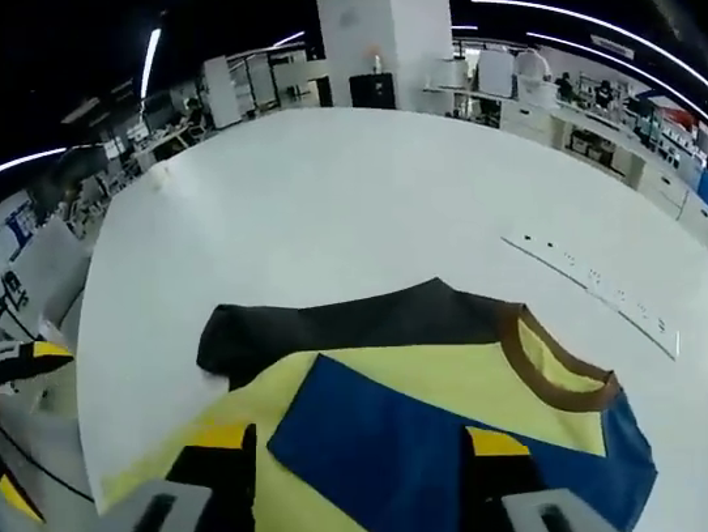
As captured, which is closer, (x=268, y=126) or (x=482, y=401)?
(x=482, y=401)

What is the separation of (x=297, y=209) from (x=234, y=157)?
524mm

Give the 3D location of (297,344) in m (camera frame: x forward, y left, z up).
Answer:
(0.224, 0.048, -0.066)

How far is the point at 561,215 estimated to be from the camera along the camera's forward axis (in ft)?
1.16

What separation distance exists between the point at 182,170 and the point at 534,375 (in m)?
1.11

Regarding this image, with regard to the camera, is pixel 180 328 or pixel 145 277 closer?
pixel 180 328

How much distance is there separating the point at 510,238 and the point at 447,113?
8.450ft

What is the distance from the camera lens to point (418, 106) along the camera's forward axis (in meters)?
2.22

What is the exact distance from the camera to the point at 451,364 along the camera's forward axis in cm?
19.9

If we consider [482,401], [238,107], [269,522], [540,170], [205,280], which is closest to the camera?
[269,522]

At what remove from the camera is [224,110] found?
15.415 ft

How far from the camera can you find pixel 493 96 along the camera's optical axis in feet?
5.38

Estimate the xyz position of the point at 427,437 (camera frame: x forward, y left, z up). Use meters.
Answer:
(0.151, -0.049, -0.111)

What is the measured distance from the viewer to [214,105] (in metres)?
4.53

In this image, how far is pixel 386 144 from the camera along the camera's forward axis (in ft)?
2.07

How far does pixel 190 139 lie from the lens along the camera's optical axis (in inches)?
157.74

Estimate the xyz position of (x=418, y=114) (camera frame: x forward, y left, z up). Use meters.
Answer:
(0.920, -0.241, 0.584)

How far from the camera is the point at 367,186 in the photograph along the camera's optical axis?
0.45 metres

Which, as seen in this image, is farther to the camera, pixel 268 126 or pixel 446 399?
pixel 268 126

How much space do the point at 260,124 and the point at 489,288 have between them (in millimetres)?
1360

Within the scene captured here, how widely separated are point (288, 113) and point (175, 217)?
3.821ft

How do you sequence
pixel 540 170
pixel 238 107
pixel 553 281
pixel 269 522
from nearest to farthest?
pixel 269 522, pixel 553 281, pixel 540 170, pixel 238 107

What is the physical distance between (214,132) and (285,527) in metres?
6.25
